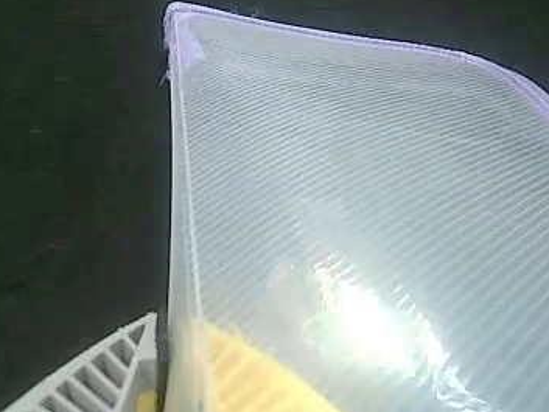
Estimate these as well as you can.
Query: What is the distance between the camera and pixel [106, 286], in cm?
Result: about 21.3cm
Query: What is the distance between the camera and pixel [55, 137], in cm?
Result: about 23.3cm
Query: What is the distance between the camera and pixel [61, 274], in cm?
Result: about 21.2cm
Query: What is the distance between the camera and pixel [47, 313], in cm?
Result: about 20.7cm
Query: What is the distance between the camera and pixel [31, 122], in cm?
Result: about 23.5cm
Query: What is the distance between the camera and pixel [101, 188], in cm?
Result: about 22.7cm
